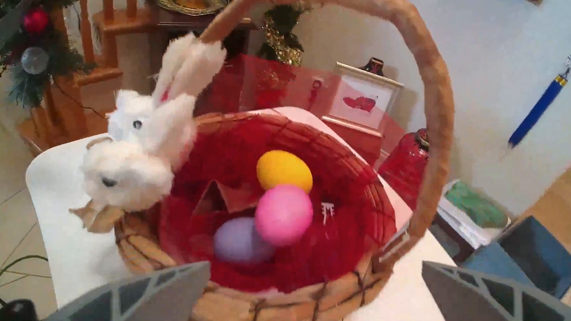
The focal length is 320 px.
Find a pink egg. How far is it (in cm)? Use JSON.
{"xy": [283, 209], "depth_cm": 21.2}
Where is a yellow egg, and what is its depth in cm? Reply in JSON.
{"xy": [277, 167], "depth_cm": 25.9}
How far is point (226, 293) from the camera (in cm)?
19.4
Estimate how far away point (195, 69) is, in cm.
20.4
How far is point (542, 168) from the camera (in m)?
1.22
